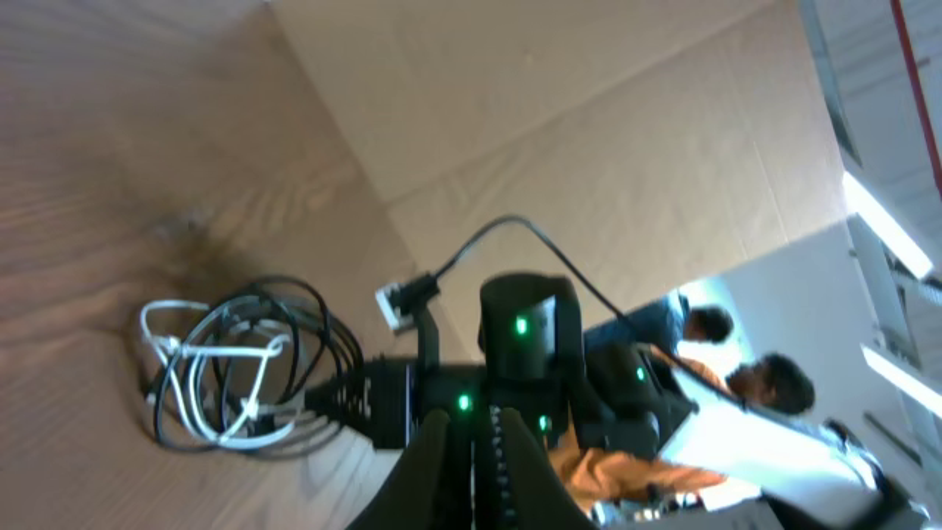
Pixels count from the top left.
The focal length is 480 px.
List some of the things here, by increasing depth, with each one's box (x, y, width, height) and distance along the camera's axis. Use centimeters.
white cable: [140, 296, 154, 155], 34.5 cm
cardboard sheet: [274, 0, 571, 358], 84.7 cm

